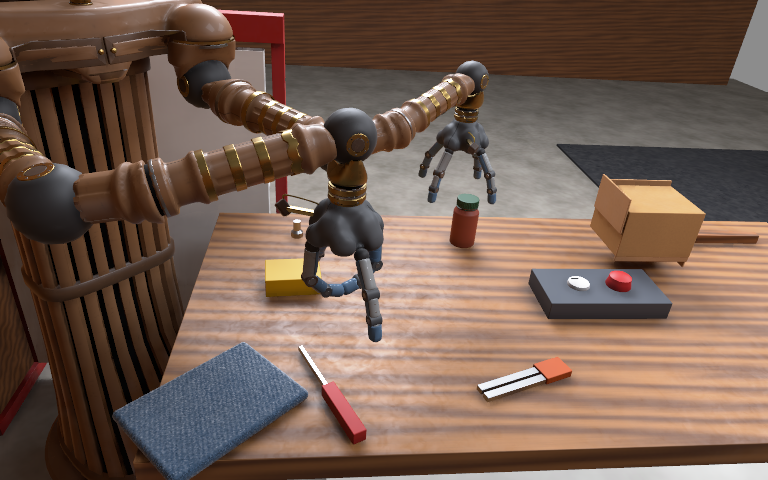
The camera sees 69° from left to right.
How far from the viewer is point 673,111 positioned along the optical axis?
6.44 m

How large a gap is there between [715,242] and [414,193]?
94.10 inches

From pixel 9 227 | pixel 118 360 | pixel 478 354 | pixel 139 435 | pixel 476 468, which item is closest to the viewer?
pixel 139 435

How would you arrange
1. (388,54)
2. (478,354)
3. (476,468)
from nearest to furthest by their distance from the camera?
(476,468)
(478,354)
(388,54)

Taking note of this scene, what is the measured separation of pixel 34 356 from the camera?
7.420ft

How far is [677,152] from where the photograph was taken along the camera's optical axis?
514.5 centimetres

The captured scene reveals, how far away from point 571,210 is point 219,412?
3378mm

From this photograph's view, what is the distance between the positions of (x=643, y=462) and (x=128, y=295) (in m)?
1.32

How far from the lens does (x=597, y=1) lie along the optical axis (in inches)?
279.40

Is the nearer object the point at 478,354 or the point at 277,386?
the point at 277,386

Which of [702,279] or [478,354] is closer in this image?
[478,354]

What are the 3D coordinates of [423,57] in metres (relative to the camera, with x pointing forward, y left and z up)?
(7.244, -0.507, 2.344)

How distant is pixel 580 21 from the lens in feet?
23.62

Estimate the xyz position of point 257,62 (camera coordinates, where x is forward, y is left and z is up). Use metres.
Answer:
(1.736, 0.389, 0.546)

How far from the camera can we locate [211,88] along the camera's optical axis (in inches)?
50.59

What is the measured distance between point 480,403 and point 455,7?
6684 millimetres

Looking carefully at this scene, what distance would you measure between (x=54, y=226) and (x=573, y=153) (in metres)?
4.75

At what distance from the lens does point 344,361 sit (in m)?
1.24

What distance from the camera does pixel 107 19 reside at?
114.7cm

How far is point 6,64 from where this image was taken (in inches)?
39.35

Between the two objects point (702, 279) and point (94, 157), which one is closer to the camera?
point (94, 157)

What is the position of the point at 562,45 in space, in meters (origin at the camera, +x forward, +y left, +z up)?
(7.332, -2.320, 2.528)

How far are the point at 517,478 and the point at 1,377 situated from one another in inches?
74.25
